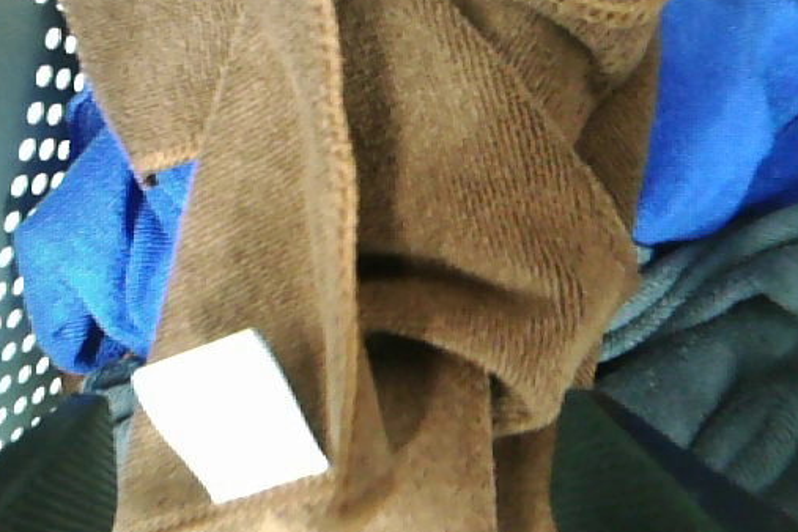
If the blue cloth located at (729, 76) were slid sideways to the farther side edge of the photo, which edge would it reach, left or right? left
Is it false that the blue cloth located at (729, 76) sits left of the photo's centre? yes
